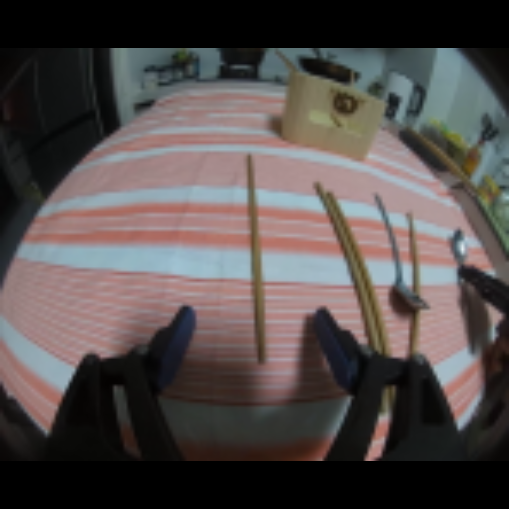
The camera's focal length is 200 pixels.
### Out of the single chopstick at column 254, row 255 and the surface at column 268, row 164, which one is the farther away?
The surface at column 268, row 164 is the more distant one.

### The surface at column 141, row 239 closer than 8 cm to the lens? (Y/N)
N

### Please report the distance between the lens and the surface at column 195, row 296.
I'd say 12.7 cm.

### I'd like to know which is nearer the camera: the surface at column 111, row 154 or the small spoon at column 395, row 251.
Closer: the small spoon at column 395, row 251

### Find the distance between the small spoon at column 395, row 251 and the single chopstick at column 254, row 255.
Just about 14.8 cm.

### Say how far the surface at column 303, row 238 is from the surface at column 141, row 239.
Around 14.0 cm.

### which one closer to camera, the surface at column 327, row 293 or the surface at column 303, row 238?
The surface at column 327, row 293 sits closer.

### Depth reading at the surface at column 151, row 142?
Roughly 25.8 cm from the viewpoint.

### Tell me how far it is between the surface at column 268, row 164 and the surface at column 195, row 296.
Roughly 18.5 cm in a straight line.

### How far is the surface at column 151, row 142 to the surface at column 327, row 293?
Straight line: 33.9 cm.

